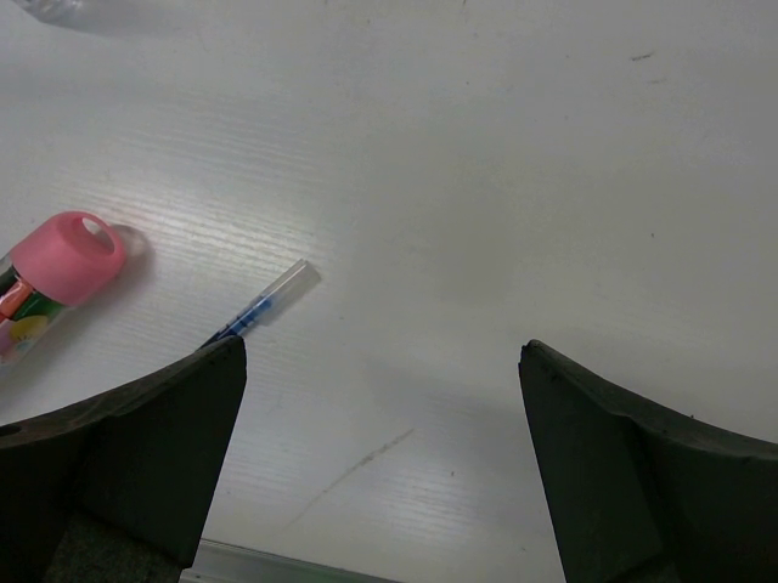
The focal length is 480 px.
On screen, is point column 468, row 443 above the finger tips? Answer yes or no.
no
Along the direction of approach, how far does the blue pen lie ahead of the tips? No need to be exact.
4 inches
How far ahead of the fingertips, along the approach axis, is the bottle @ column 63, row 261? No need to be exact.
3 inches
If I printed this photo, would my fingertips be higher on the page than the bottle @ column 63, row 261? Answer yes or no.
no
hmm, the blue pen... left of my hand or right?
left
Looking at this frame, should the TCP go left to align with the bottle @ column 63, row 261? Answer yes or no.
yes
